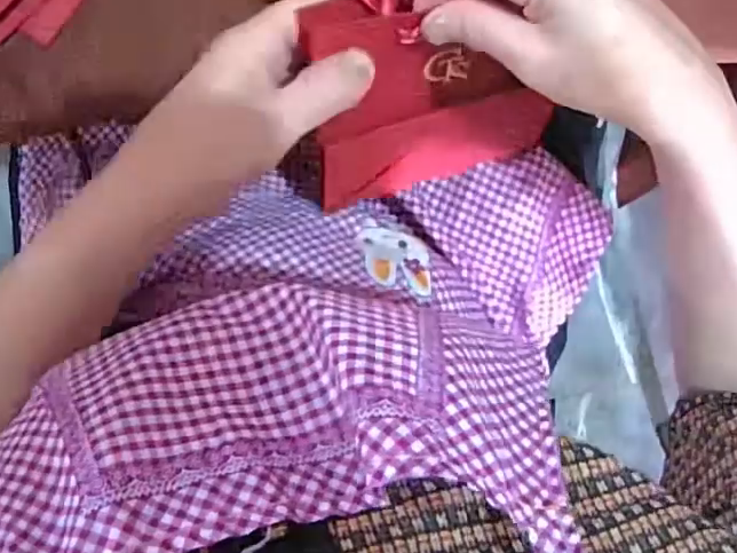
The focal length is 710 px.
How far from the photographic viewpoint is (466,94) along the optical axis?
0.357 meters

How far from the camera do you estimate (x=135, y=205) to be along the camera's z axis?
26.9cm

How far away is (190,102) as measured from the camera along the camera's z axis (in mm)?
271

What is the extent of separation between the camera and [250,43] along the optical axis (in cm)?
28.2

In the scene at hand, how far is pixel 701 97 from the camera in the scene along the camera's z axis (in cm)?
25.1

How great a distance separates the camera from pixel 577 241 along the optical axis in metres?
0.436

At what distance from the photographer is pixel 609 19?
23.5cm

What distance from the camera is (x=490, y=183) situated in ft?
1.383

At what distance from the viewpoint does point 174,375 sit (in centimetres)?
24.8
